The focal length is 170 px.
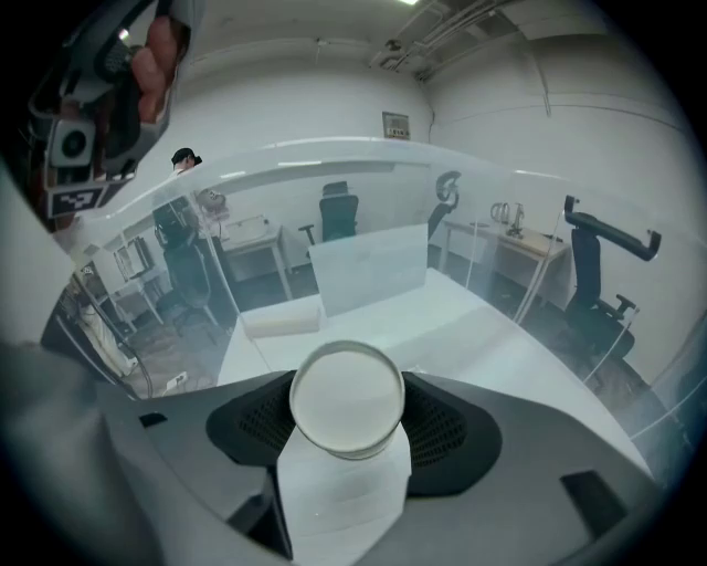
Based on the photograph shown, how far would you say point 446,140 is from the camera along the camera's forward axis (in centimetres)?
171.3
